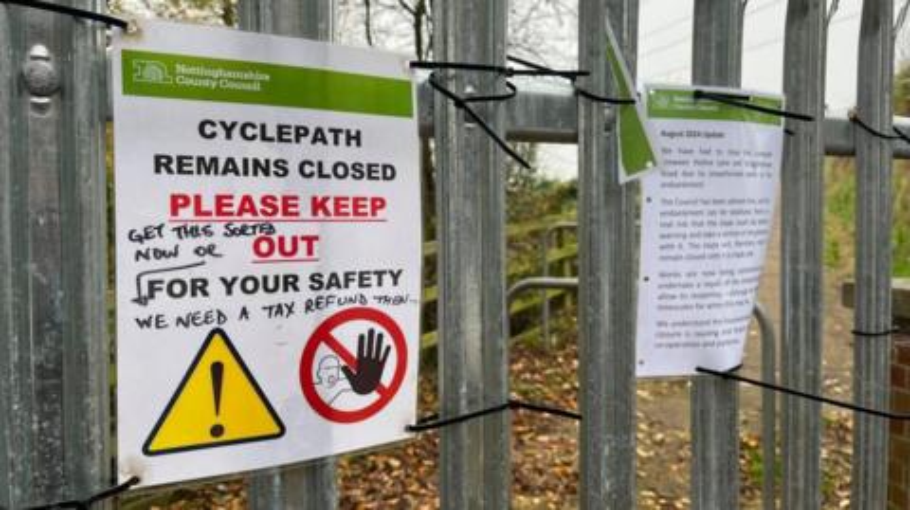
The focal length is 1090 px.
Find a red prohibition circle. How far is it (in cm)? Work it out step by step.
Pixel: (325, 338)
Edges: (319, 414), (383, 313)
Size in pixels = sqrt((383 - 319)^2 + (414 - 313)^2) = 120 px
Physical size: about 11.6 cm
Depth = focal length * physical size / size in pixels = 1090 * 11.6 / 120 = 105.4 cm
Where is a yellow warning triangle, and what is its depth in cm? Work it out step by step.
Pixel: (215, 404)
Edges: (146, 454), (253, 378)
Size in pixels = sqrt((253 - 146)^2 + (454 - 378)^2) = 131 px
Physical size: about 12.2 cm
Depth = focal length * physical size / size in pixels = 1090 * 12.2 / 131 = 101.5 cm
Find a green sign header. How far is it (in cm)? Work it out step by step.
Pixel: (264, 84)
Edges: (124, 69), (412, 99)
Size in pixels = sqrt((412 - 124)^2 + (99 - 69)^2) = 290 px
Physical size: about 27.1 cm
Depth = focal length * physical size / size in pixels = 1090 * 27.1 / 290 = 101.9 cm
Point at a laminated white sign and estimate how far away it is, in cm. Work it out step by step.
Pixel: (262, 251)
Edges: (258, 467), (262, 35)
Size in pixels = sqrt((262 - 258)^2 + (467 - 35)^2) = 432 px
Physical size: about 40.7 cm
Depth = focal length * physical size / size in pixels = 1090 * 40.7 / 432 = 102.7 cm
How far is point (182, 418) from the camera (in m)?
1.003
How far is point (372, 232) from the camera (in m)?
1.081
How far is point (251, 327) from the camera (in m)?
1.030
